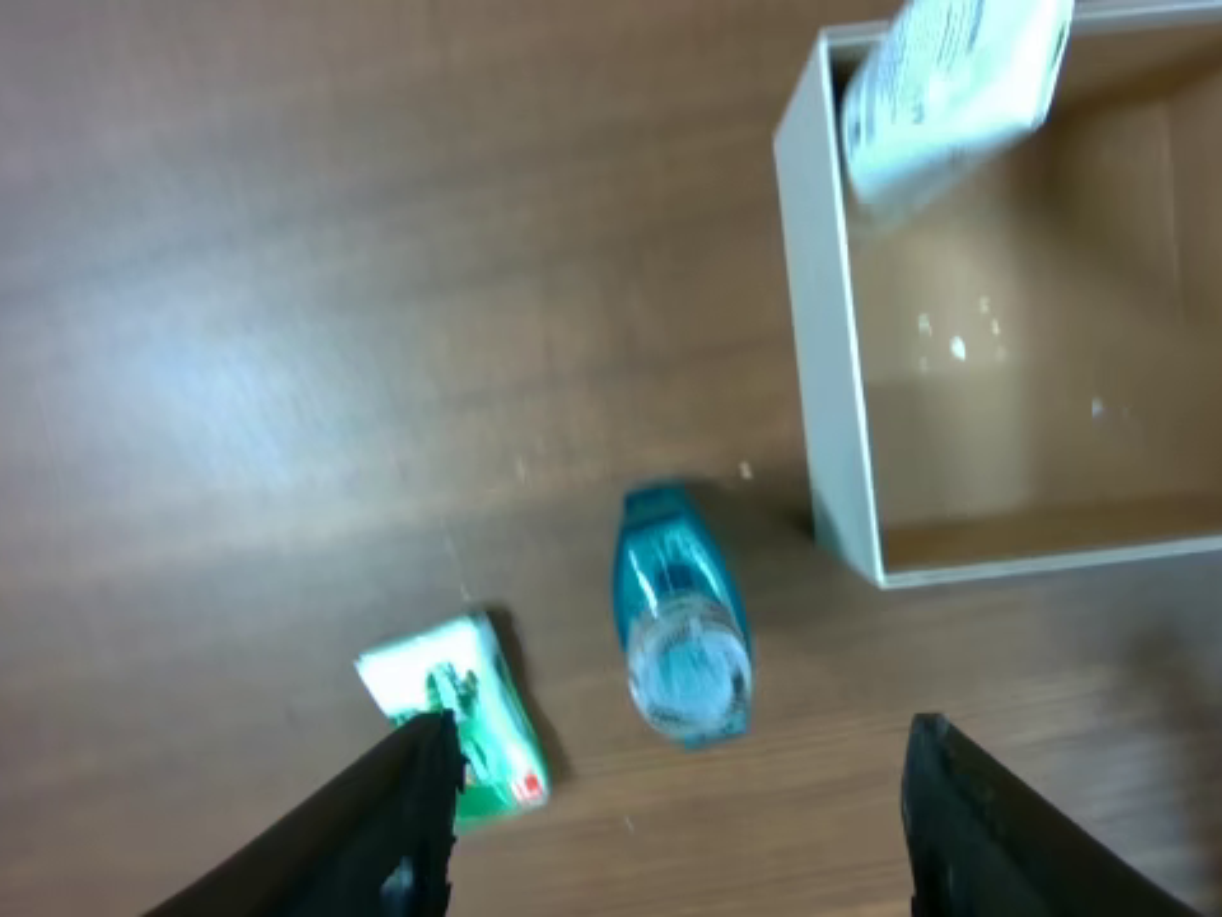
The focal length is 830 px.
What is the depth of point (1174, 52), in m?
0.308
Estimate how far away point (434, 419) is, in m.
0.377
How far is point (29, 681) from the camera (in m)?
0.380
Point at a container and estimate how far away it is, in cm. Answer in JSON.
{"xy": [1088, 345], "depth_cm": 38.2}
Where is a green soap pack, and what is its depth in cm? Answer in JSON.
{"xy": [439, 671], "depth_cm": 35.4}
